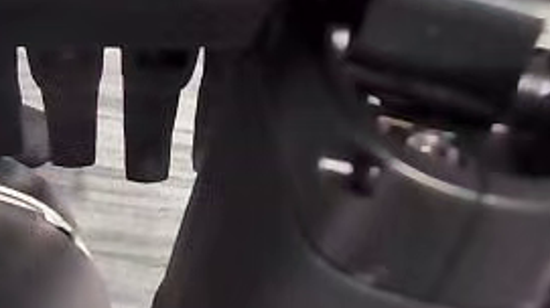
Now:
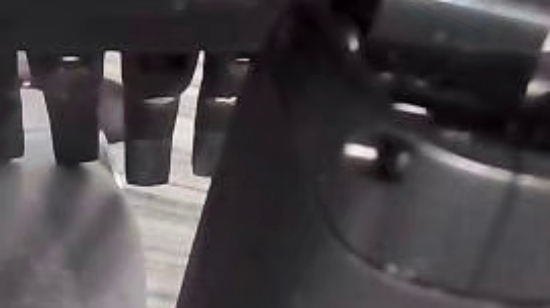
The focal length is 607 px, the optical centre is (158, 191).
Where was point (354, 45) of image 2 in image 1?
on the gripper
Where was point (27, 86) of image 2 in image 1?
on the gripper
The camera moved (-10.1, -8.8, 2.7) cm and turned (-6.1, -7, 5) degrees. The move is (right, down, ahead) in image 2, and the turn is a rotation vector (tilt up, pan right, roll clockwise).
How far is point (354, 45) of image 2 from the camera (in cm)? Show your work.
Same point in image 1: it moves with the camera, so can't triangulate
Depth ≈ 8.0 cm
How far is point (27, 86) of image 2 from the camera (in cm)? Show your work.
Same point in image 1: it moves with the camera, so can't triangulate
Depth ≈ 5.6 cm
